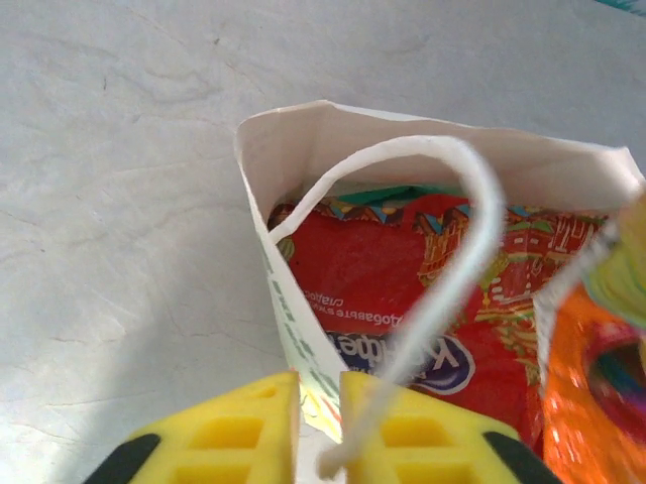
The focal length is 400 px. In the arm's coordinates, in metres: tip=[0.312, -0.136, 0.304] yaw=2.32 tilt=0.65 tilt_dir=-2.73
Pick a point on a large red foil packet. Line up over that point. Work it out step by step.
Large red foil packet: at (361, 261)
Where the gripper would land: (241, 327)
Offset right in the picture ~ 0.061 m
Offset up in the picture ~ 0.046 m
Picture right, in the arm's axes = (cos(yaw), sin(yaw)) = (cos(2.32), sin(2.32)) = (-0.681, 0.732)
Picture up, in the arm's axes = (-sin(yaw), cos(yaw)) = (-0.732, -0.681)
Move = offset right * picture right + offset up * picture up = 0.061 * (-0.681, 0.732) + 0.046 * (-0.732, -0.681) = (-0.075, 0.013) m
Target = tip + move = (0.312, -0.136) + (-0.075, 0.013) = (0.237, -0.123) m
Distance to move = sqrt((-0.075)**2 + 0.013**2) = 0.076 m
Lined up before moving (within 0.02 m)? 0.076 >= 0.02, so no
